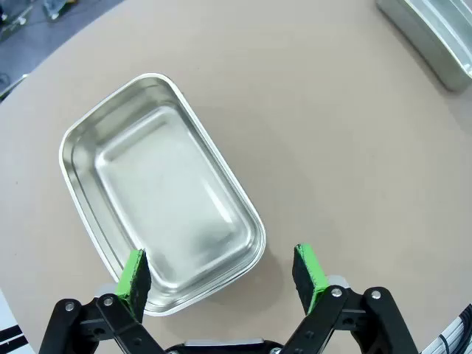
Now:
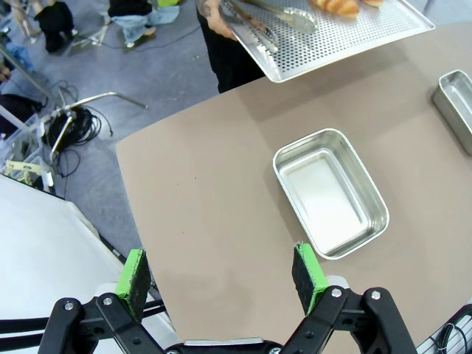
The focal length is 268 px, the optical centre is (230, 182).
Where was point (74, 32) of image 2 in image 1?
[4, 16]
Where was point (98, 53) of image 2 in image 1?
[26, 32]
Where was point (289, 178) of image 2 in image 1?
[112, 168]
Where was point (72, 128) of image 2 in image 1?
hidden
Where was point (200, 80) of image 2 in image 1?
hidden
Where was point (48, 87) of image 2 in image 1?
out of view
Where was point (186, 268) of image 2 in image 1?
[28, 298]
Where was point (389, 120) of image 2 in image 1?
[295, 39]
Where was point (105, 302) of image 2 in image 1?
on the gripper
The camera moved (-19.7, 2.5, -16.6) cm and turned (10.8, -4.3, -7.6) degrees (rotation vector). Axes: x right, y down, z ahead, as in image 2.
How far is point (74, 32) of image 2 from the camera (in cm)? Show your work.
Same point in image 1: (4, 16)
Lens distortion: too large to triangulate
Estimated depth ≈ 197.7 cm
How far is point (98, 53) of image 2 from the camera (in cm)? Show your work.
Same point in image 1: (26, 32)
Lens distortion: too large to triangulate
Estimated depth ≈ 181.8 cm
